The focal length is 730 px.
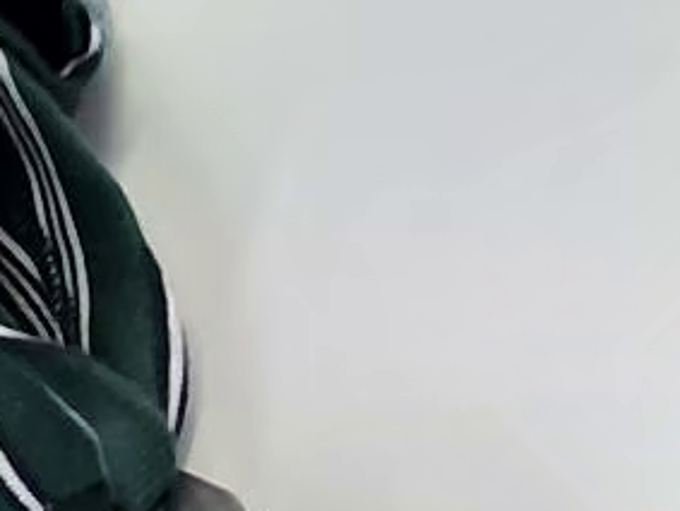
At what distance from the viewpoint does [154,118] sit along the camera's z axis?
176 mm

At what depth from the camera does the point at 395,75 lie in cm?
15.8

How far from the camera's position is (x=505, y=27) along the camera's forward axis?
0.516ft

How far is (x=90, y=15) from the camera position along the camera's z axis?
15.6 centimetres

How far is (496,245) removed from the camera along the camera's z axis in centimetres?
13.4

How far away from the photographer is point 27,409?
0.115 meters
